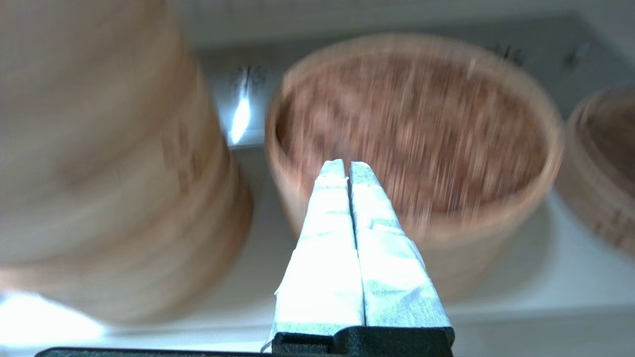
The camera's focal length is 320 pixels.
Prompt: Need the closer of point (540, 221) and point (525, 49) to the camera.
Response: Point (540, 221)

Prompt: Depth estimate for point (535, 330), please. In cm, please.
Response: Roughly 34.7 centimetres

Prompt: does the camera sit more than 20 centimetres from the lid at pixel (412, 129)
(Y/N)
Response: Y

